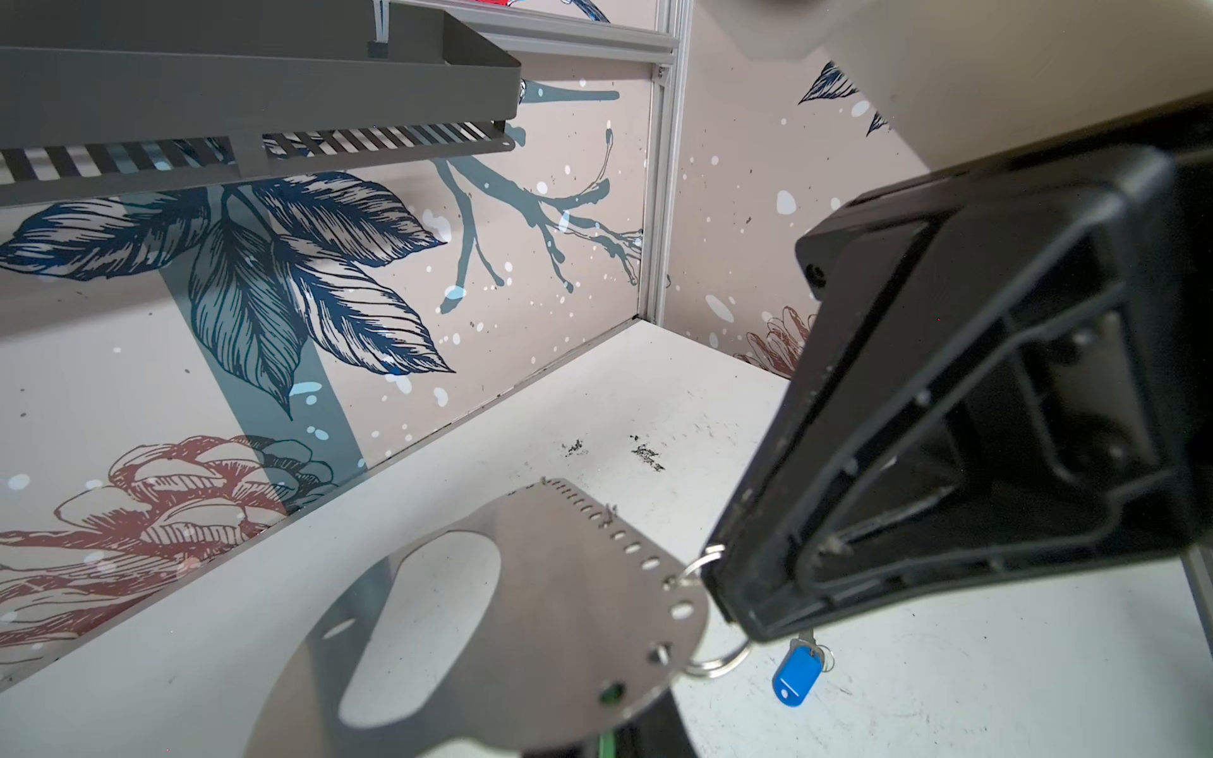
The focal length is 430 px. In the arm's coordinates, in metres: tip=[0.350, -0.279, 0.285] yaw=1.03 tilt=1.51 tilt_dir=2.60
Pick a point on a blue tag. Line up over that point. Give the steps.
Blue tag: pixel (798, 672)
Where the gripper would land: below the picture
Error right in the picture ≈ 0.155 m
Error up in the picture ≈ 0.120 m
Picture right, in the arm's axes = (cos(yaw), sin(yaw)) = (cos(1.03), sin(1.03)) = (0.515, 0.857)
Picture up, in the arm's axes = (-sin(yaw), cos(yaw)) = (-0.857, 0.515)
Move = error right × picture right + error up × picture up = 0.155 × (0.515, 0.857) + 0.120 × (-0.857, 0.515) = (-0.023, 0.195) m
New position = tip + move = (0.350, -0.279) + (-0.023, 0.195) = (0.327, -0.084) m
Distance to move = √((-0.023)² + 0.195²) = 0.196 m
Already lined up (within 0.02 m)? 0.196 ≥ 0.02, so no
